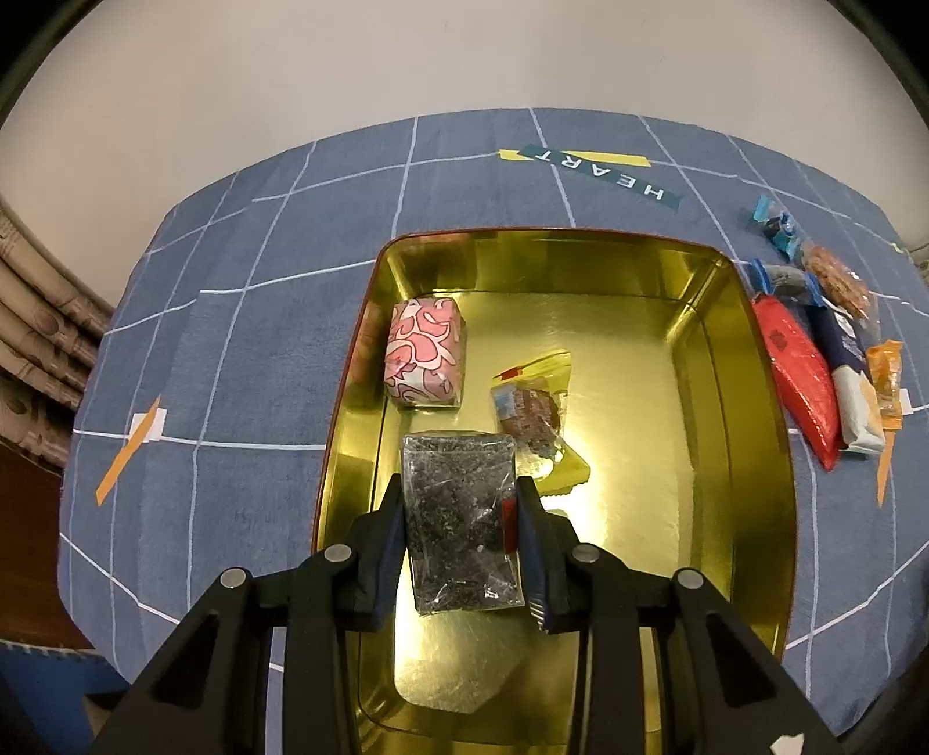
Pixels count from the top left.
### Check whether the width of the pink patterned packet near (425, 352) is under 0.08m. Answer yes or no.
yes

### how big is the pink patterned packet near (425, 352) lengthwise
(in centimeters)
It measures roughly 5.3cm.

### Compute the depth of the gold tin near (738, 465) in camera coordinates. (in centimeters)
The gold tin near (738, 465) sits about 13.1cm away.

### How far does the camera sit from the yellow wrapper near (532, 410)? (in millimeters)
It's about 140mm away.

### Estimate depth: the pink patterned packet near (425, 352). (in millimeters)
I'd estimate 156mm.

